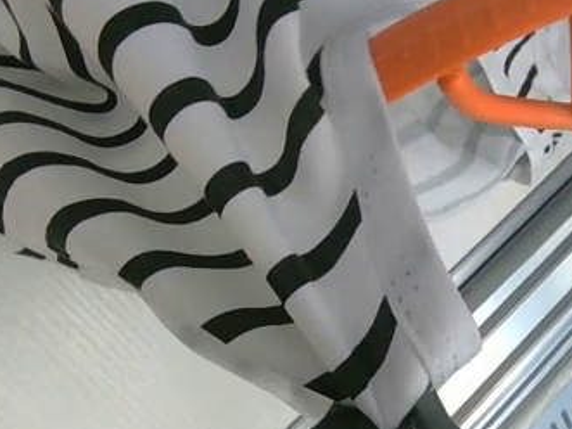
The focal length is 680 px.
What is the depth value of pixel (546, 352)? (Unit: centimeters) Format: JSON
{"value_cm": 37.0}
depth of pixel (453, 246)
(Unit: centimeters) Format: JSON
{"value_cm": 32.9}
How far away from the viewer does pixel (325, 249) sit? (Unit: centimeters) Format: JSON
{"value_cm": 12.2}
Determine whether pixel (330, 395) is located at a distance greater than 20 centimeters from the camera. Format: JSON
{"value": false}
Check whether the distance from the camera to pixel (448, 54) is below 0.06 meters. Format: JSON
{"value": false}
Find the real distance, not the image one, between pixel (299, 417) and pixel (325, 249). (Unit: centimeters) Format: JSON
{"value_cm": 20.1}
